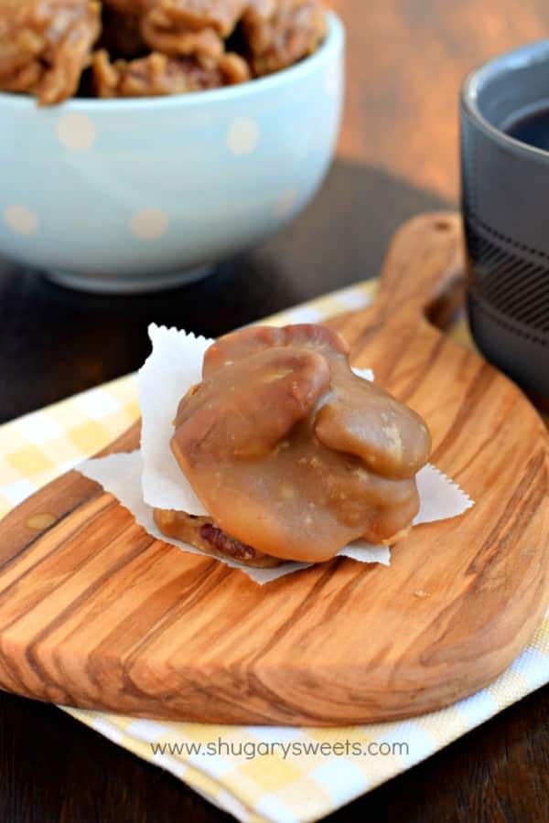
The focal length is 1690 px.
**For my depth test, please say which of the white parchment paper square located at [175, 489] and the cutting board handle is the farther object. Return JSON.**
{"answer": "cutting board handle"}

**Based on this photo, what's the distance between the white parchment paper square located at [175, 489] and the cutting board handle located at [420, 263], in millimeters? Return JSON.**
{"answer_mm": 160}

